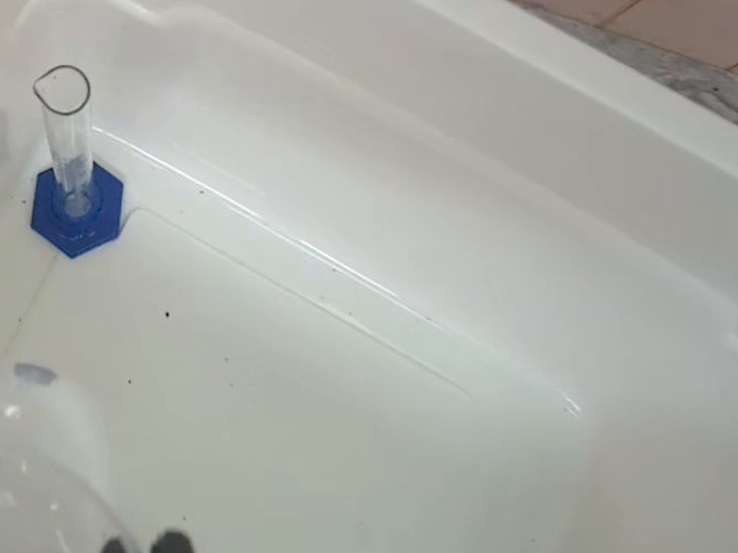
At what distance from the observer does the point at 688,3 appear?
0.41 metres

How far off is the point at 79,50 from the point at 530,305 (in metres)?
0.20

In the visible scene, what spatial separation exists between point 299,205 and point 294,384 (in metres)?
0.07

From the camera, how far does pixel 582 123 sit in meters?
0.22

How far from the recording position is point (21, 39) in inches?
8.77

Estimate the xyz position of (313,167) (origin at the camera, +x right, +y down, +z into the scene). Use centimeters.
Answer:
(-2.2, -3.9, 28.9)

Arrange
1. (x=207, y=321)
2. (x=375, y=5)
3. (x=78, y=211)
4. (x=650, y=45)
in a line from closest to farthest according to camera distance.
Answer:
(x=375, y=5)
(x=78, y=211)
(x=207, y=321)
(x=650, y=45)

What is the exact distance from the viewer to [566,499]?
0.38m

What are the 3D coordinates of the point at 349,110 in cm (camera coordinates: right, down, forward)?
(-0.7, -5.1, 24.9)

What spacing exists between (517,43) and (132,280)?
0.19m

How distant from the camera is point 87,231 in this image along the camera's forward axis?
1.014ft

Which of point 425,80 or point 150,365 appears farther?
point 150,365

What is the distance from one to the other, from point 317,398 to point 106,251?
109 millimetres

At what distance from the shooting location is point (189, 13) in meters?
0.23

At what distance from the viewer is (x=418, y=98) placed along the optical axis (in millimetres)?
235

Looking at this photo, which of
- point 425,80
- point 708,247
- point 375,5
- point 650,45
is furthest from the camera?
point 650,45

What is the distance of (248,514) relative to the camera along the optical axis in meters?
0.33

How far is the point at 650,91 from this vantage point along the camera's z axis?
0.21 m

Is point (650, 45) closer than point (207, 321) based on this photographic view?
No

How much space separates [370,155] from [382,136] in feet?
0.04

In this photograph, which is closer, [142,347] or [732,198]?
[732,198]

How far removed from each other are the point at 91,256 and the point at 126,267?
0.054 ft

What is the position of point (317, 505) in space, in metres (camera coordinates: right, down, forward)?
(-0.026, 0.089, 0.340)
